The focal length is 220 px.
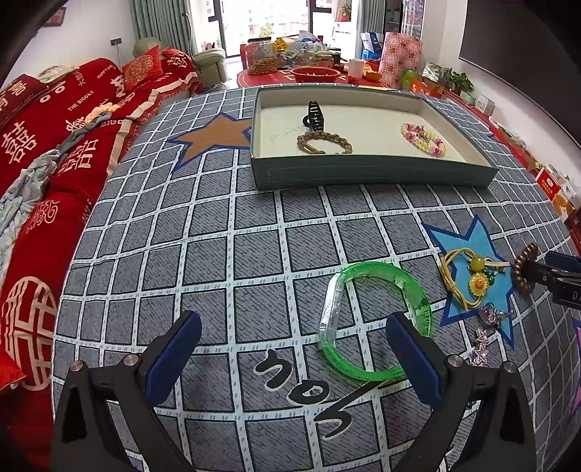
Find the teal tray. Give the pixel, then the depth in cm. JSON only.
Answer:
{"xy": [363, 171], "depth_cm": 18.1}

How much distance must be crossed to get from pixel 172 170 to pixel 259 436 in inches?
10.45

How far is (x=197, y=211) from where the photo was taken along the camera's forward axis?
18.3 cm

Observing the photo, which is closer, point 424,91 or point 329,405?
point 329,405

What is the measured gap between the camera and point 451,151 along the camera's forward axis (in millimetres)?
243

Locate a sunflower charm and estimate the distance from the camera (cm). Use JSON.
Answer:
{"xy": [476, 284], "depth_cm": 13.1}

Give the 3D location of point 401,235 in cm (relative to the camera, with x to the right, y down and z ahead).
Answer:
(8.6, -1.1, 16.5)

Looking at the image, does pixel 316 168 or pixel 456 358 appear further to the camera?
pixel 316 168

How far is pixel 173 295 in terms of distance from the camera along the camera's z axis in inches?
5.58

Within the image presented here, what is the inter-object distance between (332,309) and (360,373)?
1.70 inches

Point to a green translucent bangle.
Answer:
[399,277]

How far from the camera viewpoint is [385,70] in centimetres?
170.6

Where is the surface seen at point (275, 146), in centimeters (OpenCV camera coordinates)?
(-2.0, -11.3, 23.0)

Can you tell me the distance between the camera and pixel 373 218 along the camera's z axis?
0.174 meters

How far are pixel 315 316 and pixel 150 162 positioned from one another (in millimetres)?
278

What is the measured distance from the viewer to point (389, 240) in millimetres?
162

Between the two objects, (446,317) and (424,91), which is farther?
(424,91)

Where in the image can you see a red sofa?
(66, 130)

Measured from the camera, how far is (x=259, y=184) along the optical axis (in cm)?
18.6

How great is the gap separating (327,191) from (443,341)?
0.500 feet

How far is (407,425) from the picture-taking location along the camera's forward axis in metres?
0.090

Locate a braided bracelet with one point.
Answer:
(323, 140)
